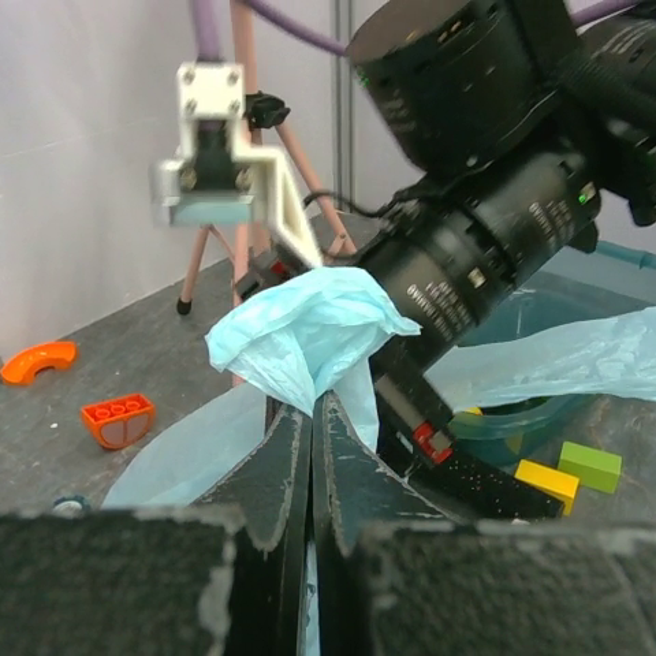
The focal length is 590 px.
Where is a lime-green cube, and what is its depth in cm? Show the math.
Location: (595, 465)
Edges: (559, 459), (619, 476)
Size in pixels = √((619 - 559)² + (476 - 459)²) = 62 px
True size ≈ 5.1 cm
Depth = focal length · true size / size in pixels = 590 · 5.1 / 62 = 48.5 cm
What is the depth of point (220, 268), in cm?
90.9
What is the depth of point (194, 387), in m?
0.669
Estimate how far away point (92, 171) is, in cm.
72.6
